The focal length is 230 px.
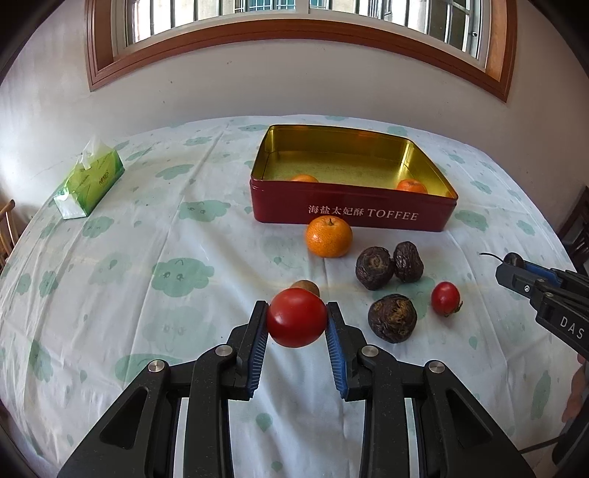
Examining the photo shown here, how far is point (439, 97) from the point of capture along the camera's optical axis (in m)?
0.51

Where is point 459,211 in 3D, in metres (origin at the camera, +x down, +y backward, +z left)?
(-0.055, -0.270, -0.244)

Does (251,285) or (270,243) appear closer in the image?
(251,285)

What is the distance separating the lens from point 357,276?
18.8 centimetres

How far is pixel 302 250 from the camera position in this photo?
21.5 centimetres

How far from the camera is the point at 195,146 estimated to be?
380 mm

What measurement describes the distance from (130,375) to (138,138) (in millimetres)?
596

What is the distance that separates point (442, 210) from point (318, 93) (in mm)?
535

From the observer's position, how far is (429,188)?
280mm

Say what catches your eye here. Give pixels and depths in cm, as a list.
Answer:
- small tomato (445, 298): 15.8 cm

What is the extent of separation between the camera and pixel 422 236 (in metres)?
0.23

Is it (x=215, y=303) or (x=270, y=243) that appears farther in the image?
(x=270, y=243)

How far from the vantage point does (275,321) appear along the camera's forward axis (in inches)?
4.02

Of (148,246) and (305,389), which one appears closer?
(305,389)

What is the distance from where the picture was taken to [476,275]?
0.645 ft

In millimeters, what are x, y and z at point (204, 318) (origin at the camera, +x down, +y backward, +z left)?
(56, -166, 74)

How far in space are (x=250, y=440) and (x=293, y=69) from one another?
73.9 cm

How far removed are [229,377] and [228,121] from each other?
1.803 feet
